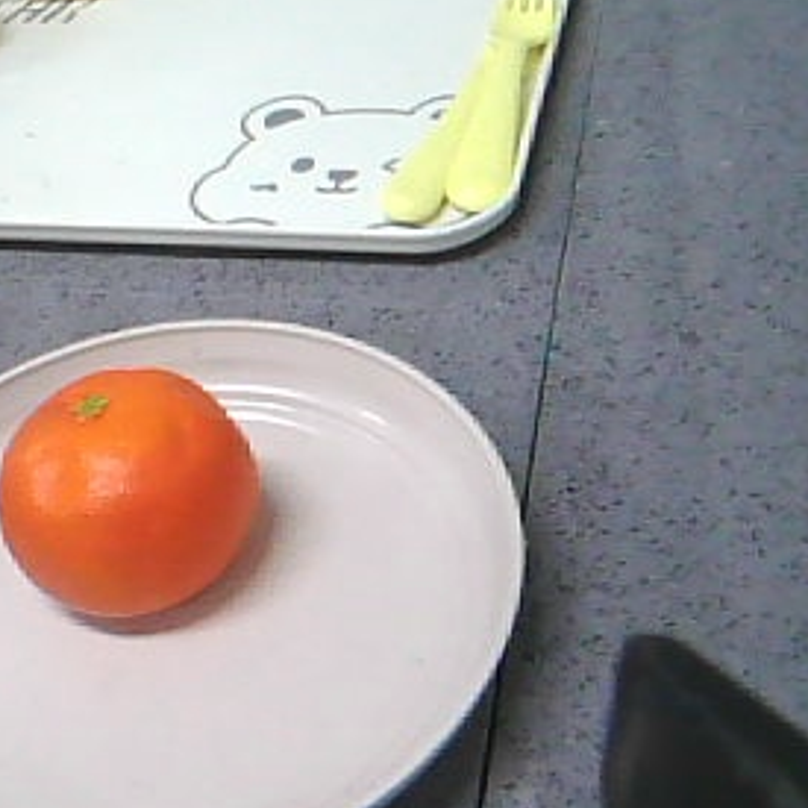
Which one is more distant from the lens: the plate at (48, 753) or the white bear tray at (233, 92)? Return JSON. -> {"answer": "white bear tray"}
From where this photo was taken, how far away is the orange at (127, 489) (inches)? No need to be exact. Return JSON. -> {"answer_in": 15}
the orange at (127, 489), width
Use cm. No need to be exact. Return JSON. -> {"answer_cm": 7}
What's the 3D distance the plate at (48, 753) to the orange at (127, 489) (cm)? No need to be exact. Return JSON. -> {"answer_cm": 7}
